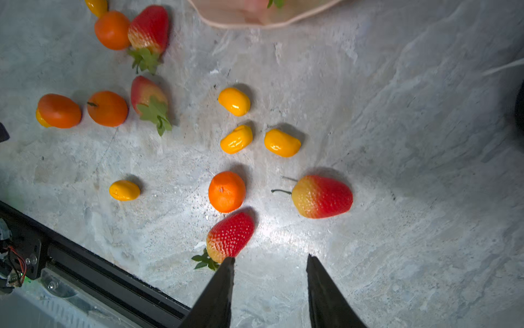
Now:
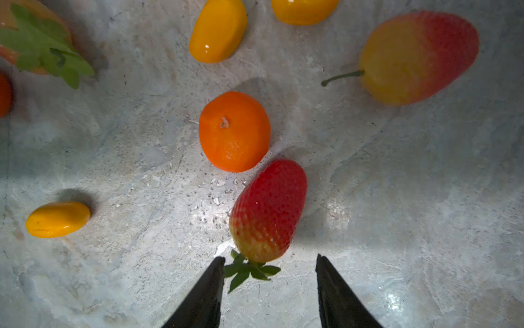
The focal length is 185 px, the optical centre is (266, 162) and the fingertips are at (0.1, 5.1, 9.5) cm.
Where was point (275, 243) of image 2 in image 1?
[223, 255]
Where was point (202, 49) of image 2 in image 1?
[226, 146]
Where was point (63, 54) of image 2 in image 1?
[161, 119]
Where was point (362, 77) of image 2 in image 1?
[290, 195]
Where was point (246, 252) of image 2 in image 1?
[210, 253]
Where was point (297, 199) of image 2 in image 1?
[244, 238]
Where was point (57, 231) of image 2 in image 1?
[122, 198]
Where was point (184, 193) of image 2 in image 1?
[192, 206]
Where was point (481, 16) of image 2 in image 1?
[365, 188]
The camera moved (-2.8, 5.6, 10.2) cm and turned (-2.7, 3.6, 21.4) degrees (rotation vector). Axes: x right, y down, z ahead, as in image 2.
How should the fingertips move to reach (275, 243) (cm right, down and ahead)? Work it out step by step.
Same point in image 1: (223, 255)
Lens distortion: small, but non-square pixels can throw off triangulation
Depth by eye ≈ 10.2 cm
Right of the camera ≈ 0.5 cm
Down from the camera ≈ 4.2 cm
From the fingertips = (right, down, depth) - fingertips = (0.5, 4.2, 10.2) - (0.1, 5.1, 9.5) = (0.4, -0.9, 0.7) cm
Is that point where the fingertips would close? maybe
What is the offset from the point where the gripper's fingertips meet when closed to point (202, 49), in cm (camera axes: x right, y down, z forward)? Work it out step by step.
Same point in image 1: (226, 146)
Lens distortion: small
Corrected for the turn = (226, 146) rotated by (2.7, -3.6, -21.4) degrees = (209, 155)
Disparity in y = 155 - 49 = 106 px
Pixels from centre = 155 - 162 = -7 px
Depth = (focal length * move down - pixels from centre * move ahead) / disparity = (185 * 5.6 - (-7) * 10.2) / 106 = (1036 - (-71.4)) / 106 = 1107.4 / 106 = 10.4 cm
Right of the camera ≈ -3.7 cm
Down from the camera ≈ -5.9 cm
From the fingertips = (right, down, depth) - fingertips = (-3.7, -5.9, 10.4) - (0.1, 5.1, 9.5) = (-3.8, -11.0, 0.9) cm
Is that point where the fingertips would close? no
